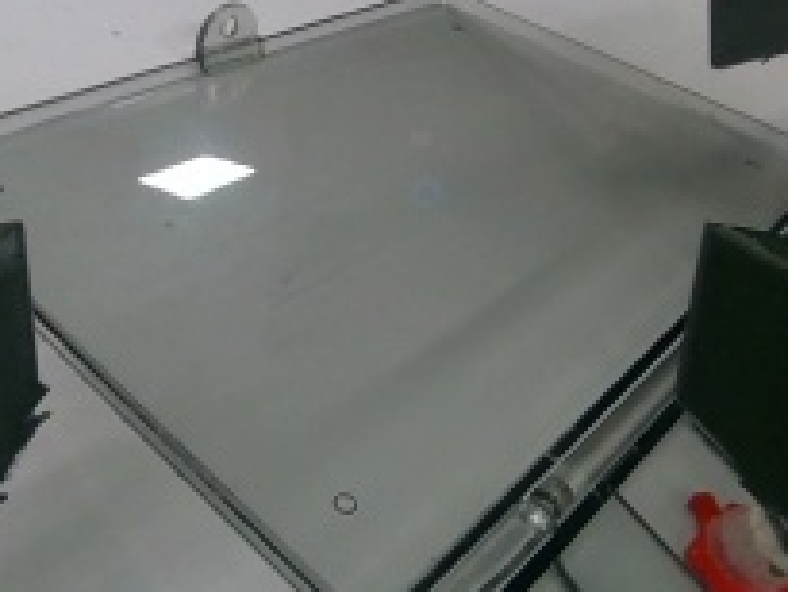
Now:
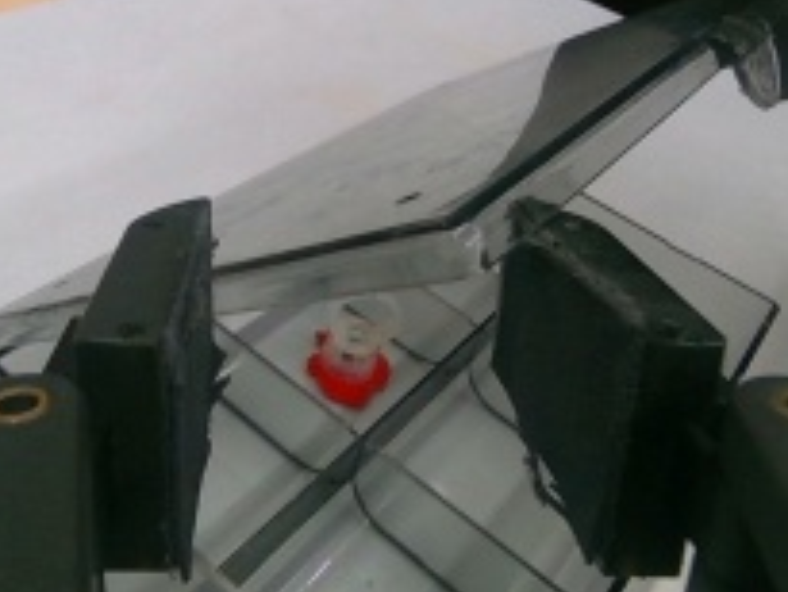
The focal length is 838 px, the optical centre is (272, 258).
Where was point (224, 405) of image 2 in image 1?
out of view
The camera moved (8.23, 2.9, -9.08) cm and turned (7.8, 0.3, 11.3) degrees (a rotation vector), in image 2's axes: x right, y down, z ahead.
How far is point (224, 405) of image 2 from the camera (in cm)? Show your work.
Match in image 1: out of view, so can't triangulate
Depth by eye ≈ 23.2 cm
